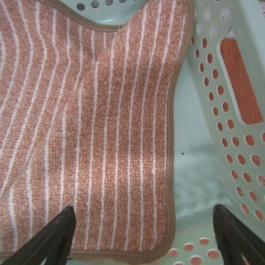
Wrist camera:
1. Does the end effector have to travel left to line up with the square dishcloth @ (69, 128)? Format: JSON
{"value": true}
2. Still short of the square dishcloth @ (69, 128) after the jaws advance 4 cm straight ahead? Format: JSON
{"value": true}
